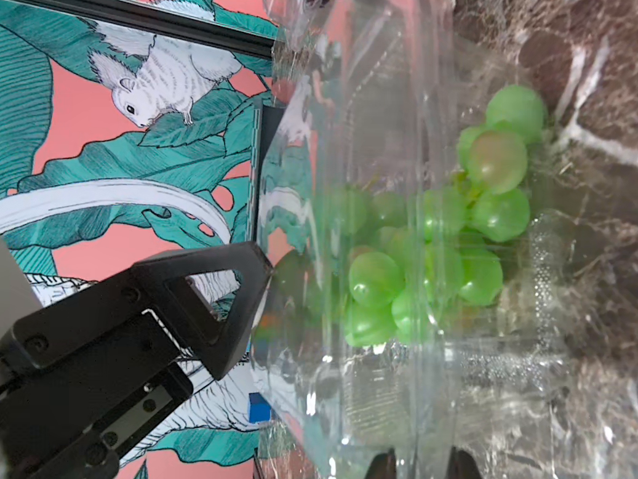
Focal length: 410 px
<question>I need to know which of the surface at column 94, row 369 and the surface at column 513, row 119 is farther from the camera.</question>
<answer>surface at column 94, row 369</answer>
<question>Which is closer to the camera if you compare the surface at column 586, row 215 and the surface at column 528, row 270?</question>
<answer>surface at column 586, row 215</answer>
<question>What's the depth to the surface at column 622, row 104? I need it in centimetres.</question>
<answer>9.9</answer>
